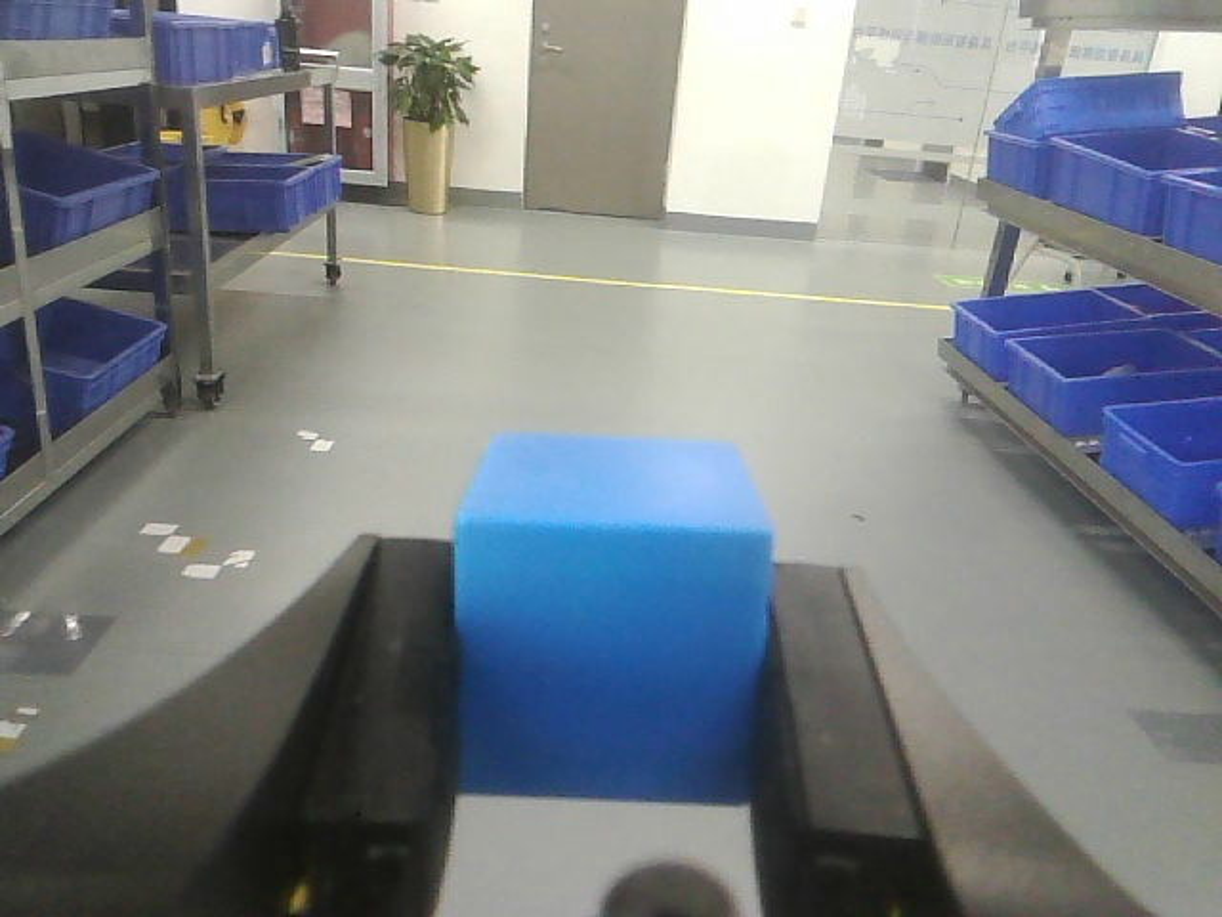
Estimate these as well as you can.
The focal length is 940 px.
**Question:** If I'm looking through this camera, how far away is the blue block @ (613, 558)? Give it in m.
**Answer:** Around 0.094 m.

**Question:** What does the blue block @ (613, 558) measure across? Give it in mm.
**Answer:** Somewhere near 32 mm.

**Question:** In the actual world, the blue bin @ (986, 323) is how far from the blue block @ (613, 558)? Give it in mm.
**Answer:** Around 2931 mm.

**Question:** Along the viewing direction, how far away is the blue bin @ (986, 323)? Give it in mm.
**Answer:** I'd say 2772 mm.

